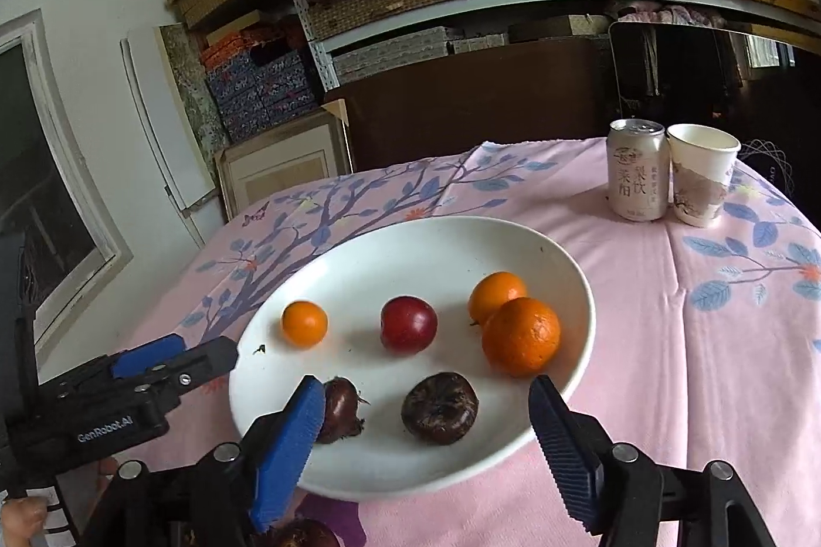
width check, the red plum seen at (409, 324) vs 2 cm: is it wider yep
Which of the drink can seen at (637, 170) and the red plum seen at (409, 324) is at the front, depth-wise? the red plum
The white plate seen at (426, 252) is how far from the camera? 0.328 m
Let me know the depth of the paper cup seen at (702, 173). 0.235 m
